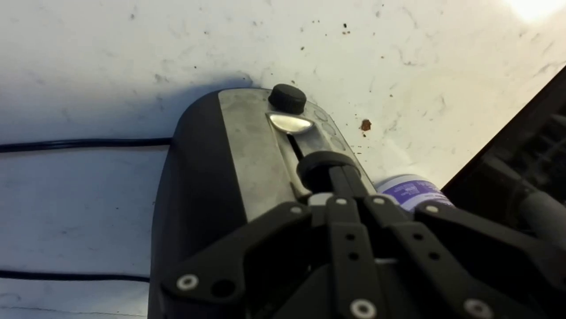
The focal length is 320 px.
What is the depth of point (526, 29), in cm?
31.2
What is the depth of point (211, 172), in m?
0.190
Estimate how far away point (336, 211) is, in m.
0.120
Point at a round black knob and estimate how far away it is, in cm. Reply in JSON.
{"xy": [287, 99], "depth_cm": 24.0}
